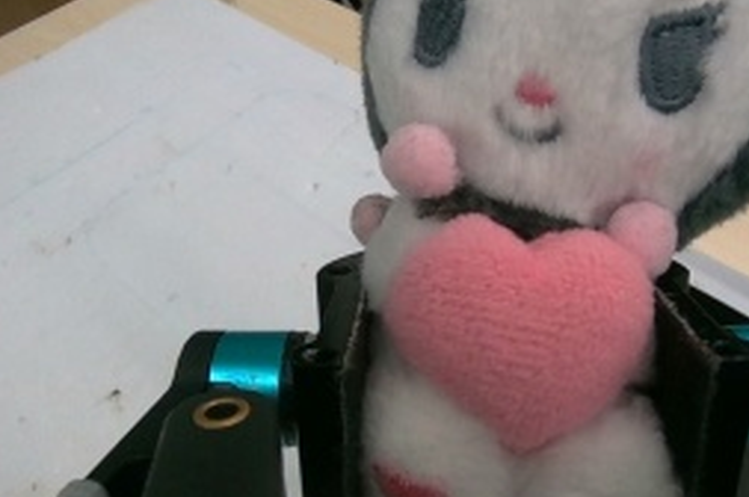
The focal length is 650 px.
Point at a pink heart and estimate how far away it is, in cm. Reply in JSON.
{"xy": [519, 318], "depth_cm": 7.4}
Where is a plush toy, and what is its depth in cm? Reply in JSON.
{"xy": [593, 51], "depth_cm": 7.2}
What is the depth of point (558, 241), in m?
0.079
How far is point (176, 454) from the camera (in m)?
0.061
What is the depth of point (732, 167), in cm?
7.8
